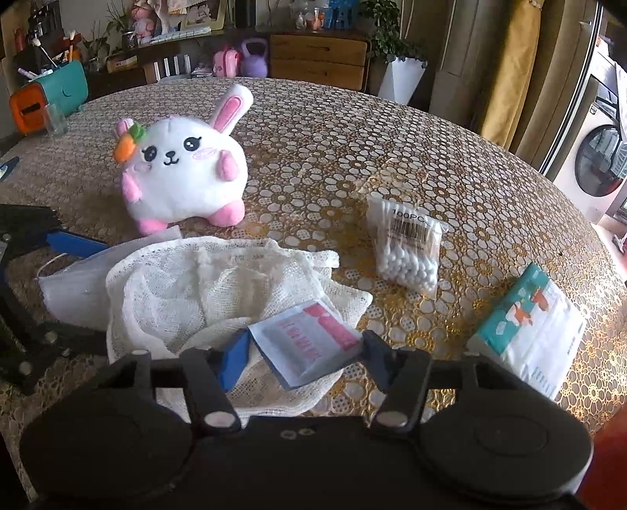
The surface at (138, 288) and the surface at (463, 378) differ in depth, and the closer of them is the surface at (463, 378).
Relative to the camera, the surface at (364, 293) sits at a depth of 0.184 m.
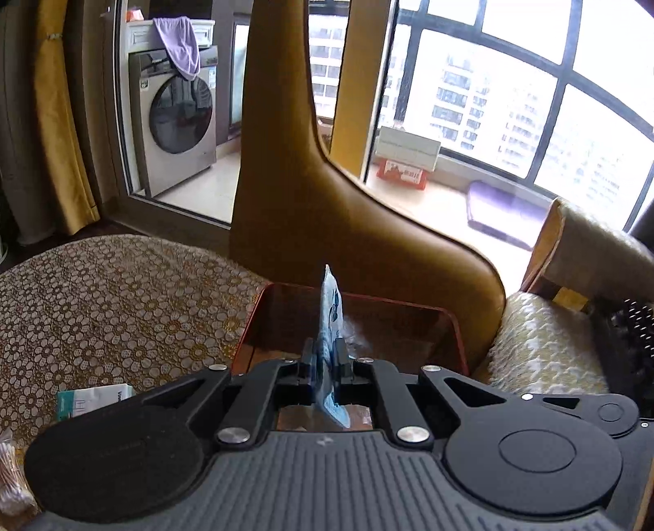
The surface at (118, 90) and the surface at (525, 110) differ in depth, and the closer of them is the surface at (118, 90).
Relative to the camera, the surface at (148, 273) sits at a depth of 0.351 m.
